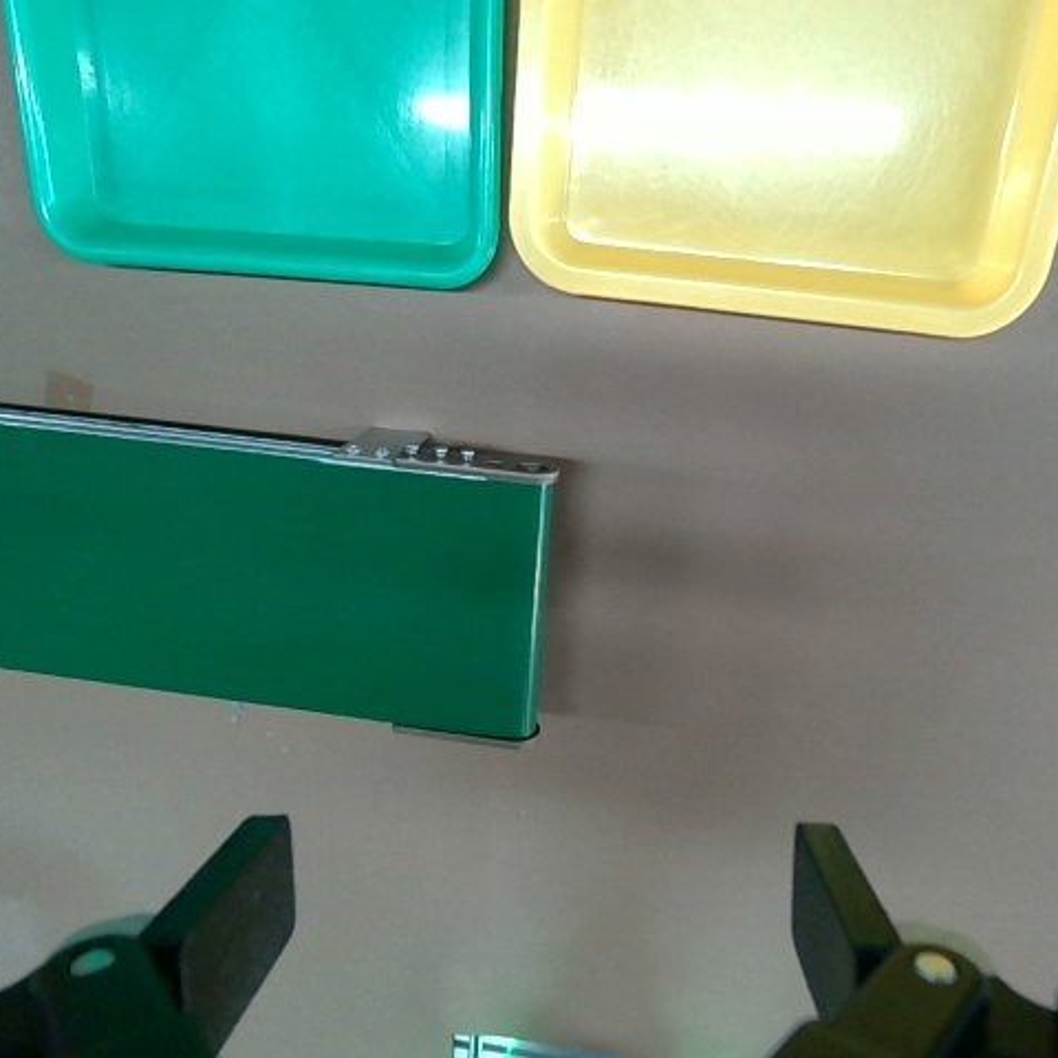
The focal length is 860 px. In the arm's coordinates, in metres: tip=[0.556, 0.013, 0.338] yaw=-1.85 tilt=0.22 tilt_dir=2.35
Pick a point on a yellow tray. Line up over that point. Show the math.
Yellow tray: at (812, 155)
Spot straight below the gripper: (645, 458)
Error right in the picture ~ 0.083 m
Error up in the picture ~ 0.157 m
Picture right, in the arm's axes = (cos(yaw), sin(yaw)) = (cos(-1.85), sin(-1.85)) = (-0.276, -0.961)
Picture up, in the arm's axes = (-sin(yaw), cos(yaw)) = (0.961, -0.276)
Move = error right * picture right + error up * picture up = 0.083 * (-0.276, -0.961) + 0.157 * (0.961, -0.276) = (0.128, -0.123) m
Goal = tip + move = (0.556, 0.013) + (0.128, -0.123) = (0.684, -0.110) m
Distance to move = sqrt(0.128**2 + (-0.123)**2) = 0.178 m
Lined up to begin with (within 0.02 m)? 0.178 >= 0.02, so no
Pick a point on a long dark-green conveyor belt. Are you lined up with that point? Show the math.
Long dark-green conveyor belt: at (206, 574)
Spot straight below the gripper: (645, 458)
Error right in the picture ~ -0.235 m
Error up in the picture ~ -0.052 m
Picture right, in the arm's axes = (cos(yaw), sin(yaw)) = (cos(-1.85), sin(-1.85)) = (-0.276, -0.961)
Picture up, in the arm's axes = (-sin(yaw), cos(yaw)) = (0.961, -0.276)
Move = error right * picture right + error up * picture up = -0.235 * (-0.276, -0.961) + (-0.052) * (0.961, -0.276) = (0.015, 0.240) m
Goal = tip + move = (0.556, 0.013) + (0.015, 0.240) = (0.571, 0.253) m
Distance to move = sqrt(0.015**2 + 0.240**2) = 0.240 m
Lined up (within 0.02 m)? 0.240 >= 0.02, so no
